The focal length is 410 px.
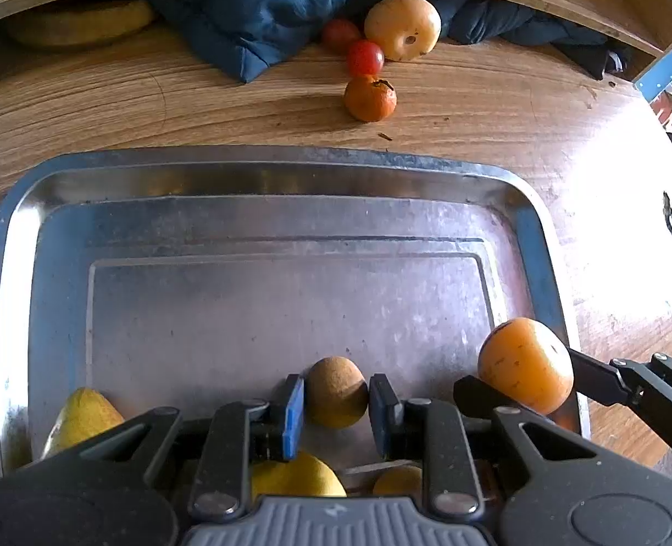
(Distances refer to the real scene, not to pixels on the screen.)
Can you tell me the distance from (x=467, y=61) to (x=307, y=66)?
0.432 feet

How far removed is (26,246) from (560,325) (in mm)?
282

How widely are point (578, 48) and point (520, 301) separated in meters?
0.31

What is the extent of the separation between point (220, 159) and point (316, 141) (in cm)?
5.9

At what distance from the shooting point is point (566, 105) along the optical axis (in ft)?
0.97

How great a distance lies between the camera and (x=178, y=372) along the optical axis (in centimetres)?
16.1

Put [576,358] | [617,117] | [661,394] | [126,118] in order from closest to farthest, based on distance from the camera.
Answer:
[661,394] < [576,358] < [126,118] < [617,117]

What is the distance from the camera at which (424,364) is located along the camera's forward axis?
0.19 m

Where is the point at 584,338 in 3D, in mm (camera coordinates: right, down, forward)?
(157, 40, 221)

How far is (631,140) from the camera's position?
314mm

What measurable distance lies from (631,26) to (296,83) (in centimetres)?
38.3

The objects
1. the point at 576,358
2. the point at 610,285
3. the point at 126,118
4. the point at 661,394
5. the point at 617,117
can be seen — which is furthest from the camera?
the point at 617,117

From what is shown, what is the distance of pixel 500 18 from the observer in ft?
0.87

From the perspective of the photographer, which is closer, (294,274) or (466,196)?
(294,274)

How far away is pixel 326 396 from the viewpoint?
0.14 metres

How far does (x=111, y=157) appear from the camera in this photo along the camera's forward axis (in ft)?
0.55

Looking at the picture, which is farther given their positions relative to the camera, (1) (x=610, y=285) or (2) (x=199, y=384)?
(1) (x=610, y=285)

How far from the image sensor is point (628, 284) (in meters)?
0.25

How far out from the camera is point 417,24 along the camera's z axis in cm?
22.0

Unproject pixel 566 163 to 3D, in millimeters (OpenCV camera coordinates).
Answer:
(175, -85, 268)

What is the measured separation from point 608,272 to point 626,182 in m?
0.11

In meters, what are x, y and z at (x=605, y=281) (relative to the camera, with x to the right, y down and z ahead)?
(0.189, 0.004, 0.241)

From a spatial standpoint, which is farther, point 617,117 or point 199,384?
point 617,117
